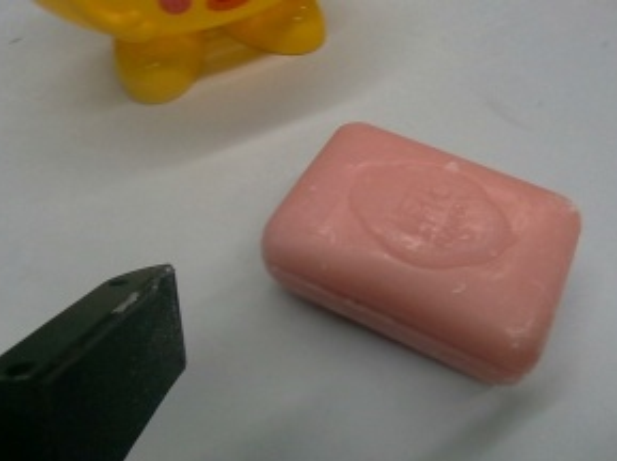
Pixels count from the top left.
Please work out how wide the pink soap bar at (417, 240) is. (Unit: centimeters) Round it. 7cm
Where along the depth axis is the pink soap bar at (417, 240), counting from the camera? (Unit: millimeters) 116mm
